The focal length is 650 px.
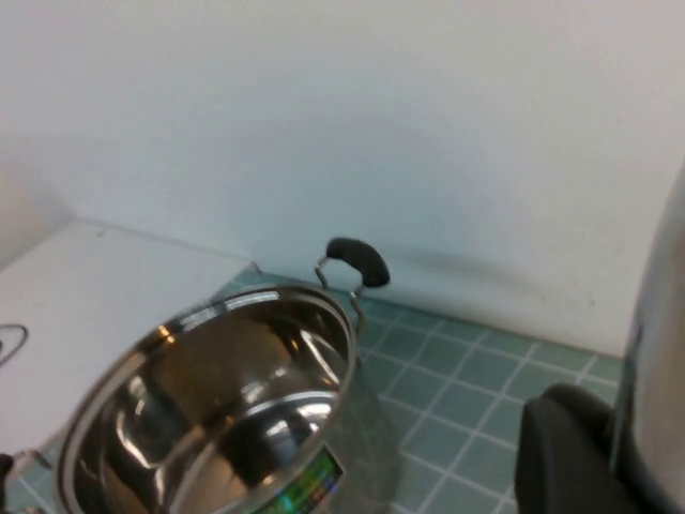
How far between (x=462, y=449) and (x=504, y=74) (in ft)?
0.885

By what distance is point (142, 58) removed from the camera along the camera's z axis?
2.057 feet

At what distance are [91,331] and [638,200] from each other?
686 mm

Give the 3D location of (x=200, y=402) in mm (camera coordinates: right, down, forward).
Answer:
(-122, 115, 571)

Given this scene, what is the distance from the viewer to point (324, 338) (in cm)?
52.3

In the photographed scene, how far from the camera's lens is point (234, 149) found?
64.3 centimetres

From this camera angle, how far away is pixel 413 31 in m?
0.415

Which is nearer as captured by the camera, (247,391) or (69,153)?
(247,391)

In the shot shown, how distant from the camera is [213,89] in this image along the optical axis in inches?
23.32

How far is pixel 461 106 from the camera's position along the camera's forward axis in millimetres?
433

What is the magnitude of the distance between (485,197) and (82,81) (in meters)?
0.495

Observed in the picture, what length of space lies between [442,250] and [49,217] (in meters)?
0.867

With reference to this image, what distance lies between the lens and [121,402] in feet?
1.737

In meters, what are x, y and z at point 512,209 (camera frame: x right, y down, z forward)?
(0.124, -0.045, 0.472)

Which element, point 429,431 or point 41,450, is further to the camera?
point 41,450

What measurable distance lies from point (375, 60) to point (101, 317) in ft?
1.902

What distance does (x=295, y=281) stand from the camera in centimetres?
76.2

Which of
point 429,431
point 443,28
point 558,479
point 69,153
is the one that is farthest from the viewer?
point 69,153

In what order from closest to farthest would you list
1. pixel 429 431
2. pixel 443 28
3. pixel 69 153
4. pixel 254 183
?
1. pixel 443 28
2. pixel 429 431
3. pixel 254 183
4. pixel 69 153

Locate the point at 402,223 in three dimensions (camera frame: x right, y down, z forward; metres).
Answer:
(0.054, -0.041, 0.560)

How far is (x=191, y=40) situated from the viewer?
1.845 ft

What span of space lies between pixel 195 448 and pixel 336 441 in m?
0.207

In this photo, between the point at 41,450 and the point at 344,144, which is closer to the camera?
the point at 344,144
